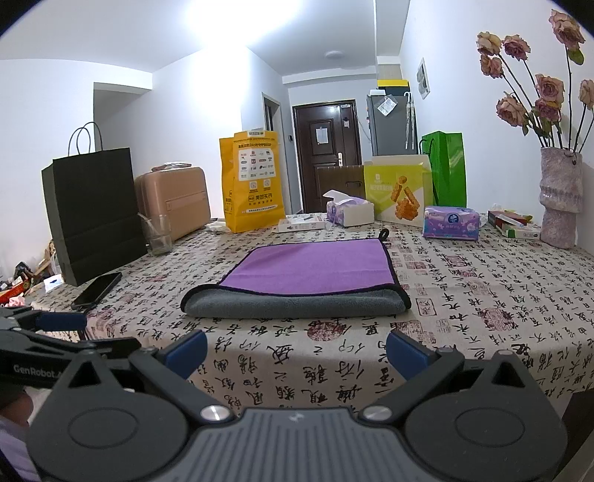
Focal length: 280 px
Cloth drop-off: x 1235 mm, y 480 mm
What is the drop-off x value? 1235 mm
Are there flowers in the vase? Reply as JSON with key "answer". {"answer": "yes"}
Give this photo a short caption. Purple and grey cloth on a patterned table
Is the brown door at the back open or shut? The brown door is shut.
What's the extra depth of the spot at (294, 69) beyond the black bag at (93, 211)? 3.32 m
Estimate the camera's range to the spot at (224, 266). 0.56 m
